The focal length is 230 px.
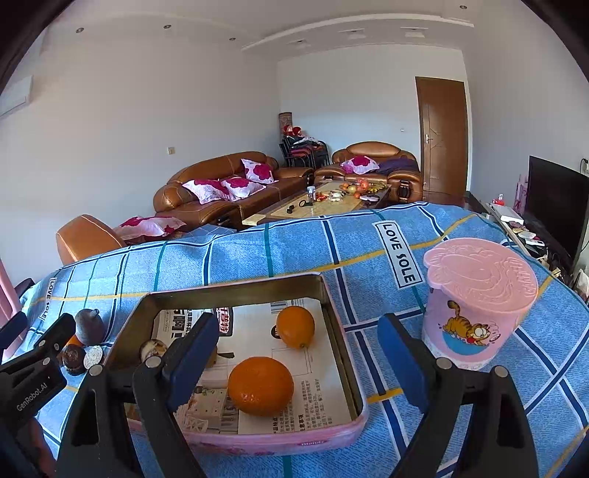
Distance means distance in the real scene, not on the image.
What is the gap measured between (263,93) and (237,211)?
2767mm

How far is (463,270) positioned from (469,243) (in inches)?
1.91

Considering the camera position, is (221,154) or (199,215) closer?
(199,215)

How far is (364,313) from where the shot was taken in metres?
0.220

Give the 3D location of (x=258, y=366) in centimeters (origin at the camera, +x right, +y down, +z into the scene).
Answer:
(-2.6, 7.8, 14.0)

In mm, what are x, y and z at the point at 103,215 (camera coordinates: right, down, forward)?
(-1907, -375, 1604)

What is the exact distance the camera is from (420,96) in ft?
8.812

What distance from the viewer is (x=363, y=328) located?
0.205 meters

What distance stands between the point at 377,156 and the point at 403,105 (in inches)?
44.91

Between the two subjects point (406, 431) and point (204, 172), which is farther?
point (204, 172)

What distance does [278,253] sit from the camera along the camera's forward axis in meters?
0.269

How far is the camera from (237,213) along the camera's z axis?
2.030 meters

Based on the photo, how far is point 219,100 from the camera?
2572 millimetres

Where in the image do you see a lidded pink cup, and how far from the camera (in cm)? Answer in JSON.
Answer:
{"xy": [479, 302], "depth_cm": 10.5}

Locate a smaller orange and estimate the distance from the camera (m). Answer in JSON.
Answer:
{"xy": [295, 326], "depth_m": 0.181}

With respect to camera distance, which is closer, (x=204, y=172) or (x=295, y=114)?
(x=204, y=172)

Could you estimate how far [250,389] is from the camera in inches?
4.94

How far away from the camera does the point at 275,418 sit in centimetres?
13.2

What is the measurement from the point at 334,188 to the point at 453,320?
192.9cm
